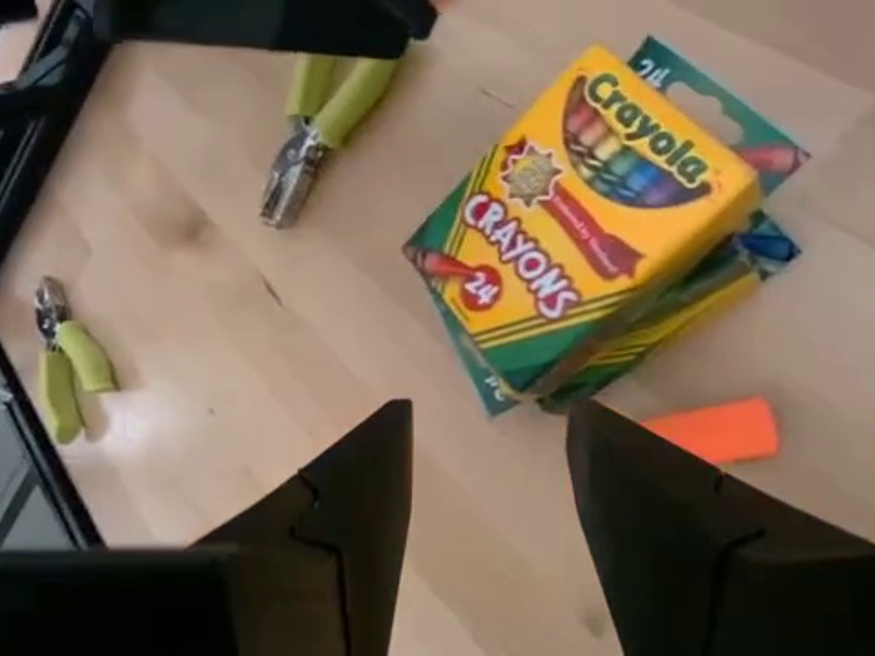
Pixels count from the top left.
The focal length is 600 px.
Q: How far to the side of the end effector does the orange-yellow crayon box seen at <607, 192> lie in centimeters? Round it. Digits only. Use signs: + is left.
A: -4
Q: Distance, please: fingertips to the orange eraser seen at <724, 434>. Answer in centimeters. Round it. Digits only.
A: 15
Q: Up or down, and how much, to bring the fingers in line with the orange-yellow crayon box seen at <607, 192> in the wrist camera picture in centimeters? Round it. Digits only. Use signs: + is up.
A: 3
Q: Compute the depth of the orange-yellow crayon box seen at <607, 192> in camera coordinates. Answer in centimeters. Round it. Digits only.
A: 18
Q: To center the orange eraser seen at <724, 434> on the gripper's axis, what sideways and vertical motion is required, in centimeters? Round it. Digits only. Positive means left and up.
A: [-10, -6]
